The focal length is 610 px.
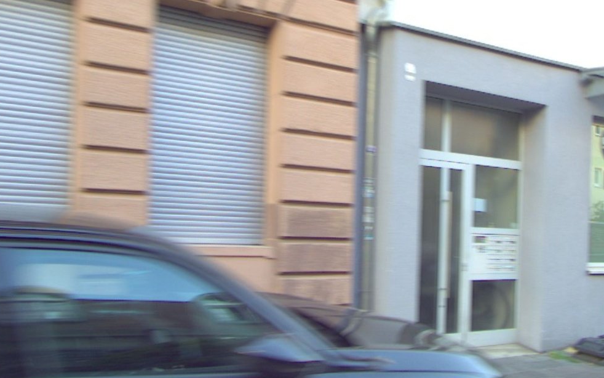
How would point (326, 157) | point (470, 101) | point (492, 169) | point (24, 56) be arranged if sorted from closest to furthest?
point (24, 56) < point (326, 157) < point (470, 101) < point (492, 169)

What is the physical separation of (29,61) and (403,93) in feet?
11.6

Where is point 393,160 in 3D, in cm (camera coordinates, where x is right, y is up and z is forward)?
(95, 28, 633)

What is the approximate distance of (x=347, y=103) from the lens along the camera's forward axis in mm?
6294

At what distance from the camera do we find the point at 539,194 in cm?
751

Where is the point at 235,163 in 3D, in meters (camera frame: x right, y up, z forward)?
(-0.65, 0.23, 6.01)

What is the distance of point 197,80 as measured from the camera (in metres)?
5.85

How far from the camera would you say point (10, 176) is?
4.96 metres

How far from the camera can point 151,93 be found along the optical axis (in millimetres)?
5556

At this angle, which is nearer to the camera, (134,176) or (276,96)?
(134,176)

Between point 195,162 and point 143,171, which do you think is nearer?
point 143,171

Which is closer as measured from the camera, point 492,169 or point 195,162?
point 195,162

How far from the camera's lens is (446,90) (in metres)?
7.13

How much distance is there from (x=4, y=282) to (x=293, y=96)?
4.38 m

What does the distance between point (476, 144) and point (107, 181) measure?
5.10 meters

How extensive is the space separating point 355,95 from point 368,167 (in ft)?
2.46

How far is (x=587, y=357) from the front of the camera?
7.02 m

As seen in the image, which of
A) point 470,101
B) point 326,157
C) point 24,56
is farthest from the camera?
point 470,101

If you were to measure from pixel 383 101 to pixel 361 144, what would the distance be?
20.3 inches

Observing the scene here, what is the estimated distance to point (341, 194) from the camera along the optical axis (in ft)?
20.2

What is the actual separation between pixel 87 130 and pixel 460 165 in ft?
14.2

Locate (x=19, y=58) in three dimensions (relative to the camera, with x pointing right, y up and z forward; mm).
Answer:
(-2284, 1010, 5072)

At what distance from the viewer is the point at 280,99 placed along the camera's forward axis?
19.4 ft
